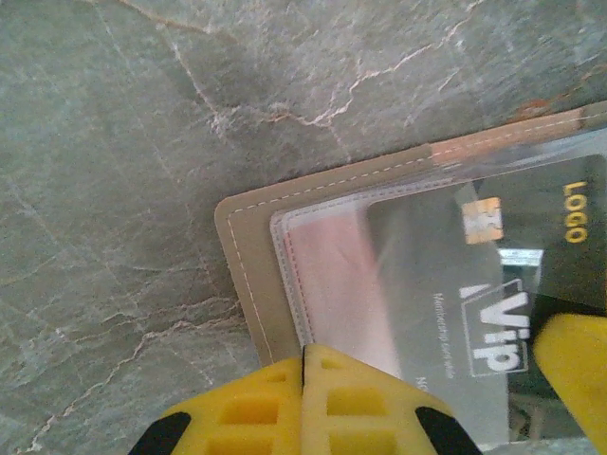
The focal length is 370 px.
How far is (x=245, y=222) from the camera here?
9.9cm

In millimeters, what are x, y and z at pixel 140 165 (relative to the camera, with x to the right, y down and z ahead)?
(-39, -15, 91)

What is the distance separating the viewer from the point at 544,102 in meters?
0.102

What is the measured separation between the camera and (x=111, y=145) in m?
0.089

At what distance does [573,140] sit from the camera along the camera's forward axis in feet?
0.319

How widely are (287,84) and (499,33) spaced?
5.6 cm

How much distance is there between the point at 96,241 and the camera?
0.095 meters

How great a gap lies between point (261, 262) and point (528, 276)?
70 millimetres

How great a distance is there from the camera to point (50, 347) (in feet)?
0.332

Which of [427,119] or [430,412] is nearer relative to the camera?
[430,412]

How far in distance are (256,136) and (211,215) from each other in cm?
2.3

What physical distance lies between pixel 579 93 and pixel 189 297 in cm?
12.2

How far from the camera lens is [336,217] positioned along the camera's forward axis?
0.100m

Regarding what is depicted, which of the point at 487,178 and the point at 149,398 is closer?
the point at 487,178

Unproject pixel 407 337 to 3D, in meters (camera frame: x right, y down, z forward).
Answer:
(0.030, 0.031, 0.104)

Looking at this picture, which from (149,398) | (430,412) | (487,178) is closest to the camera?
(430,412)

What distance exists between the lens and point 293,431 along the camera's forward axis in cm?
6.1
